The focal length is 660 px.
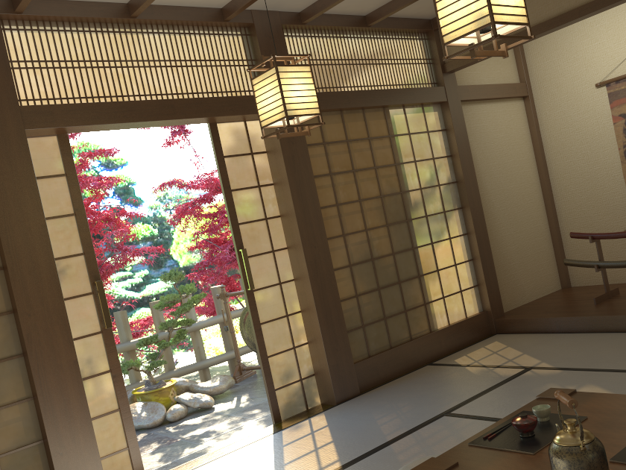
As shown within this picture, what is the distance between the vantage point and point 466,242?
6263mm

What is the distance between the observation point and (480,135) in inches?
258

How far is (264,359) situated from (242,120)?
69.8 inches

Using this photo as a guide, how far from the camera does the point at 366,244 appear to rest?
545 centimetres

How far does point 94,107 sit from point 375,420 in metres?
2.67

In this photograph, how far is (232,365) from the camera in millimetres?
7622

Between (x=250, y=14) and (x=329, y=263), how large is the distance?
6.34 ft

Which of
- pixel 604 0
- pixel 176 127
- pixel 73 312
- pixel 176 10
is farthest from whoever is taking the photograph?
pixel 176 127

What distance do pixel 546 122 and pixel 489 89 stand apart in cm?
86

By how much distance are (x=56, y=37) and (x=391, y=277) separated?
123 inches

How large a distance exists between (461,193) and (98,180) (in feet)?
13.1

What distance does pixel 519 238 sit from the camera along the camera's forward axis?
6759 millimetres

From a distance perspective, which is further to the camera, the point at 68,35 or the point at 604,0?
the point at 604,0

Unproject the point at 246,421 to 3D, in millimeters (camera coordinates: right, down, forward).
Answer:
(-548, 1535, 5384)

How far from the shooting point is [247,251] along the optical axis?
4.85 meters

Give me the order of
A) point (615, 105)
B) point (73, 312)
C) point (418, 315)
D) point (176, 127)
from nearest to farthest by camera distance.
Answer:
point (73, 312) → point (418, 315) → point (615, 105) → point (176, 127)

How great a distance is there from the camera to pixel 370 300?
5399mm

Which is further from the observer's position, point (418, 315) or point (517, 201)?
point (517, 201)

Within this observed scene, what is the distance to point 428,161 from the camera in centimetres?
607

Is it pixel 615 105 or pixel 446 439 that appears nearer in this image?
pixel 446 439

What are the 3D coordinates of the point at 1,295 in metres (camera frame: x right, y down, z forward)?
(-1.74, 0.34, 3.67)

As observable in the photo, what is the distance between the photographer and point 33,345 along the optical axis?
3650 mm

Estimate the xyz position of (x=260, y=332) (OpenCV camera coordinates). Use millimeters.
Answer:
(-384, 712, 4815)
